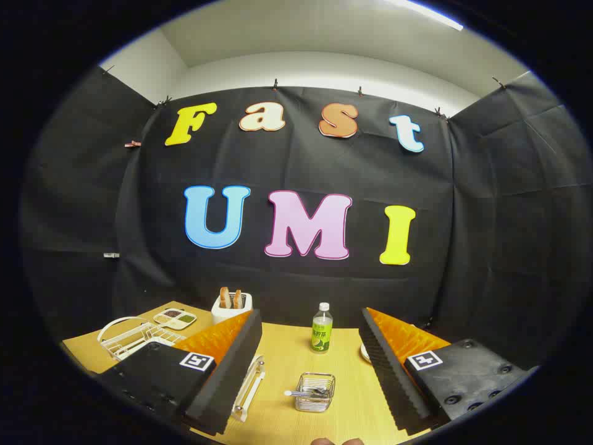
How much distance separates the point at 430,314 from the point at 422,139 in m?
1.08

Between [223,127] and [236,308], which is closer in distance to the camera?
[236,308]

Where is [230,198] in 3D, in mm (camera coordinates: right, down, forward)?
(-280, -116, 816)

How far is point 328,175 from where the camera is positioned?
831 mm

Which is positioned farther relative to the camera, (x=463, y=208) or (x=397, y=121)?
(x=397, y=121)

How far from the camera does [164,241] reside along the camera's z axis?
808 millimetres

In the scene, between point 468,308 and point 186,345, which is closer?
point 186,345

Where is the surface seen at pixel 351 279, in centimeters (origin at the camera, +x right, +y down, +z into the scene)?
(22.8, 27.1, 79.1)

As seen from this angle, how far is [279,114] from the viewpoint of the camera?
0.87 m

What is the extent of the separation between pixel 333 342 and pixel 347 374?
0.20 metres

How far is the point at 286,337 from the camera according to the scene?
614 mm

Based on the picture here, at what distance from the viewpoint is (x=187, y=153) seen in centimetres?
85.2

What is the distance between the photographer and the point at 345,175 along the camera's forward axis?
83.3 cm

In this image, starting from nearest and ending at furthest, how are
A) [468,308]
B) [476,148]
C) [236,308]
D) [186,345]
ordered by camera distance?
[186,345] → [236,308] → [468,308] → [476,148]

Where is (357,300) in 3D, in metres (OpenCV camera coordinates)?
(0.257, 0.383, 0.783)

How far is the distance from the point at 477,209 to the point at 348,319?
0.88 metres

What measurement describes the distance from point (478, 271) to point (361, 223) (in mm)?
659

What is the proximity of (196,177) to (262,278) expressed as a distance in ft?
1.95

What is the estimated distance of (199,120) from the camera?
0.88 m

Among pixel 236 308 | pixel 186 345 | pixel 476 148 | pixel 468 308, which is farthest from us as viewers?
pixel 476 148

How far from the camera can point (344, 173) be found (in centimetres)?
83.3

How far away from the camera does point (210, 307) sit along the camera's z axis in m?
0.78

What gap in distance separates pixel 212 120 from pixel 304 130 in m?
0.49
